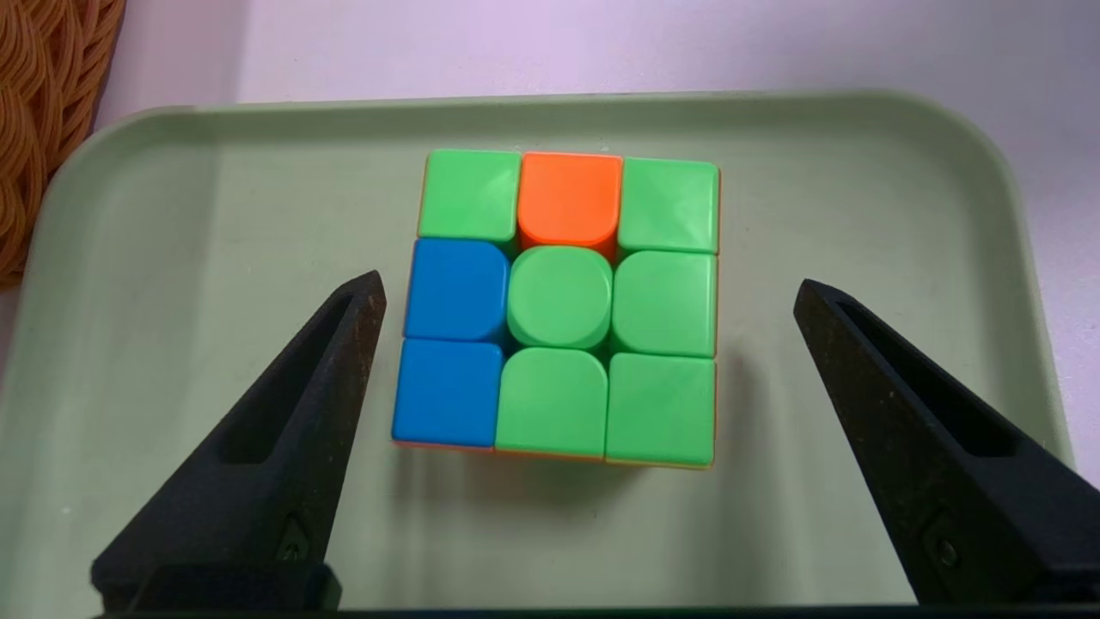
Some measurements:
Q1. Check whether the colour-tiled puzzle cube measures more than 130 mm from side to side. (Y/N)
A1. N

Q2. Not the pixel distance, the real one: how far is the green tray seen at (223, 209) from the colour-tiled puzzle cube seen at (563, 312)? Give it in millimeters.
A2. It comes to 128 mm.

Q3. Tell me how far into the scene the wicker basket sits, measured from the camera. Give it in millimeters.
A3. Somewhere near 159 mm.

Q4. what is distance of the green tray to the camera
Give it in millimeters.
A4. Maybe 167 mm.

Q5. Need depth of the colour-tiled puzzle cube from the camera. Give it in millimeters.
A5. Estimated at 96 mm.

